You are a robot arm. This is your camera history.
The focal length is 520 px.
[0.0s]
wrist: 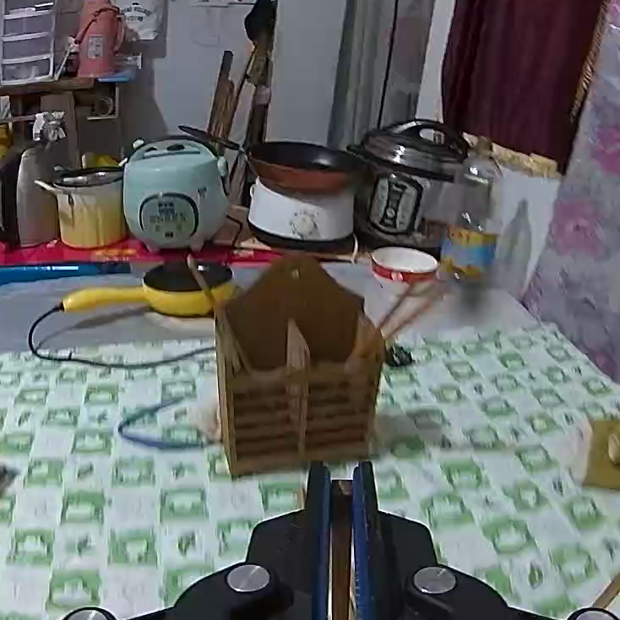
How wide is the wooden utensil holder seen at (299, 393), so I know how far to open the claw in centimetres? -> 14.9 centimeters
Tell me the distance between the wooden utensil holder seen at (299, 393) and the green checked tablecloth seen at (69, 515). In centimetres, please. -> 24.0 centimeters
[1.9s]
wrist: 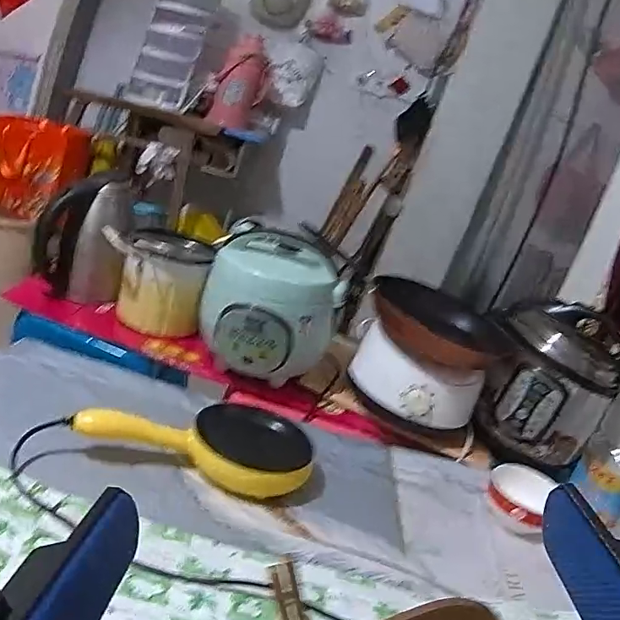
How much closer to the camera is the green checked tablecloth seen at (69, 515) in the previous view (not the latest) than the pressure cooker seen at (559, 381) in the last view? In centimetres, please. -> 39.8 centimeters
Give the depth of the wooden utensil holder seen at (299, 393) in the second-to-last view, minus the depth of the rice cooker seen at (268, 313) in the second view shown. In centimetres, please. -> -27.8 centimeters
